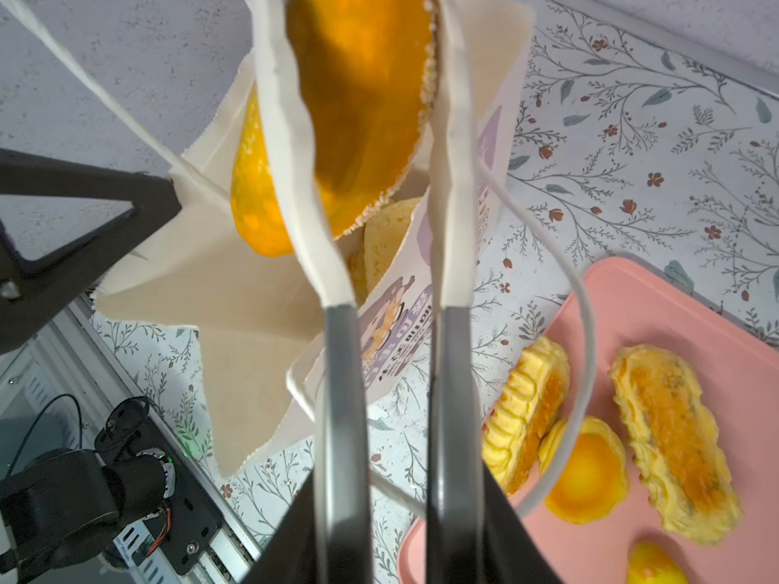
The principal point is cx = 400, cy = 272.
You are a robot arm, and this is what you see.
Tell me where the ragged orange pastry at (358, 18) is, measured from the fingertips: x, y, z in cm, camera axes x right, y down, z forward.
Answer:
(-0.9, -10.5, -1.5)
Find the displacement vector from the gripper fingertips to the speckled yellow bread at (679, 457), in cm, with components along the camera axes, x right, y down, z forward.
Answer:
(22.9, 9.3, 18.8)
